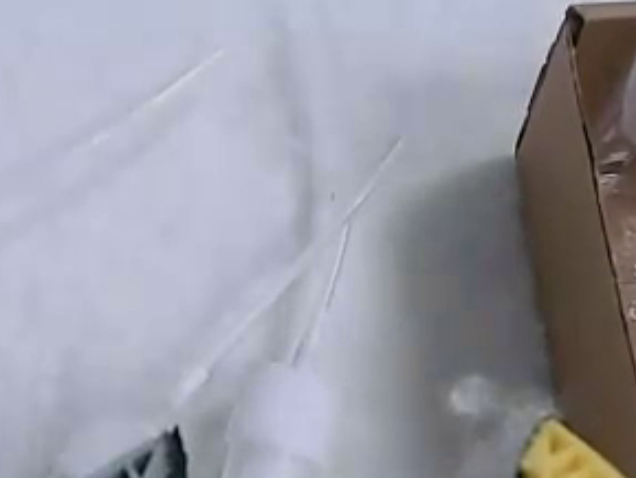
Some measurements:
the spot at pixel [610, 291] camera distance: 18.4 centimetres.
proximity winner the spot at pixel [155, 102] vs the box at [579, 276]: The box at [579, 276].
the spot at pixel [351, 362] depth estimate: 21.7 centimetres.
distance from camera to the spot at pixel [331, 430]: 20.9 centimetres.
